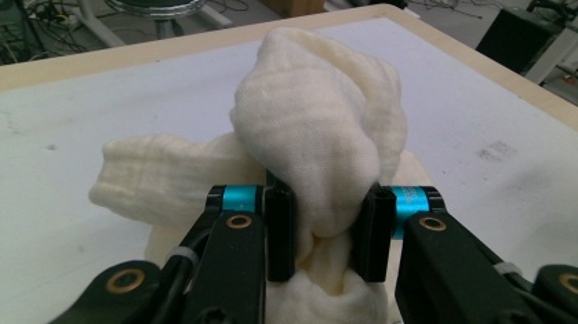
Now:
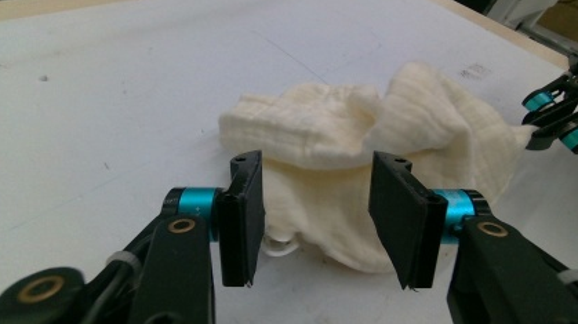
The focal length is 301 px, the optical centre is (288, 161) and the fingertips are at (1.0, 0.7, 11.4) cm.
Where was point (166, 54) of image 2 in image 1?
[169, 123]
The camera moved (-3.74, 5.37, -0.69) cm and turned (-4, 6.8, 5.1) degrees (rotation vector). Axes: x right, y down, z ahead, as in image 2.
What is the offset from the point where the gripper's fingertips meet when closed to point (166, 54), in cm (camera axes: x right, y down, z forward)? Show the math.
In image 1: (169, 123)
Lens distortion: small
Without the rotation = (169, 123) rotated by (4, -6.8, -5.1) degrees = (120, 112)
Shift in y = 112 − 54 = 58 px
Pixels from centre = 112 − 161 = -49 px
Depth = (focal length × move down − pixels from centre × move ahead) / shift = (301 × 5.37 − (-49) × (-0.69)) / 58 = (1616.37 − 33.81) / 58 = 1582.56 / 58 = 27.3 cm
Right of the camera = (x − centre x) × depth / focal length = (166 − 288) × 27.3 / 301 = -11.1 cm
Down from the camera = (y − centre y) × depth / focal length = (54 − 161) × 27.3 / 301 = -9.7 cm
From the fingertips = (right, down, depth) − fingertips = (-11.1, -9.7, 27.3) − (1.0, 0.7, 11.4) = (-12.1, -10.4, 15.9) cm
Is that point where the fingertips would close? no
